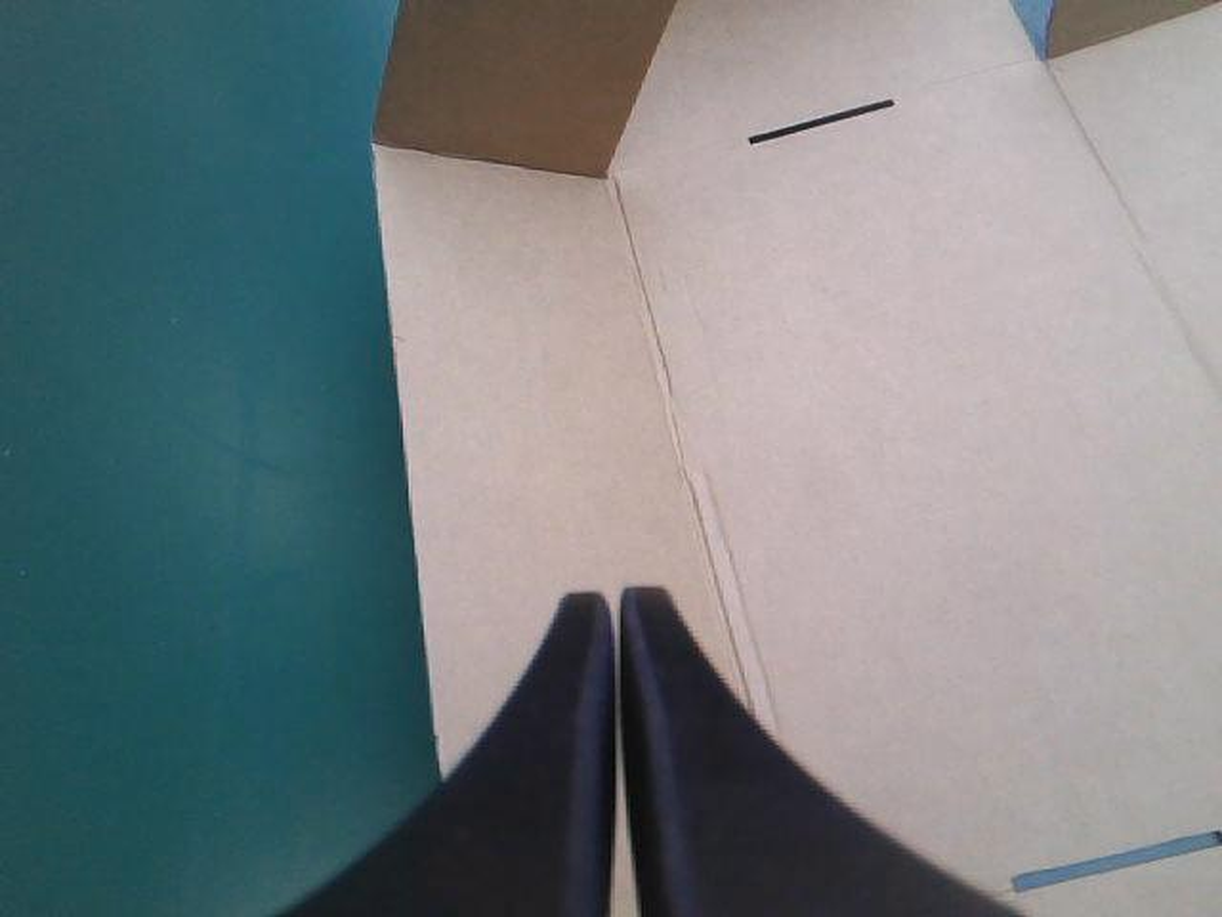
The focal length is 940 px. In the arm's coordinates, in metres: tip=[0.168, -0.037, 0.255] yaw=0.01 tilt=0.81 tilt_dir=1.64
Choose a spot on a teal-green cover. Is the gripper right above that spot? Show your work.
Teal-green cover: pixel (218, 730)
Where the gripper would land: (658, 782)
Error right in the picture ≈ -0.150 m
Error up in the picture ≈ 0.023 m
Picture right, in the arm's axes = (cos(yaw), sin(yaw)) = (cos(0.01), sin(0.01)) = (1.000, 0.010)
Picture up, in the arm's axes = (-sin(yaw), cos(yaw)) = (-0.010, 1.000)
Move = error right · picture right + error up · picture up = -0.150 · (1.000, 0.010) + 0.023 · (-0.010, 1.000) = (-0.150, 0.021) m
Target = tip + move = (0.168, -0.037) + (-0.150, 0.021) = (0.018, -0.016) m
Distance to move = √((-0.150)² + 0.021²) = 0.151 m
Lined up (within 0.02 m)? 0.151 ≥ 0.02, so no
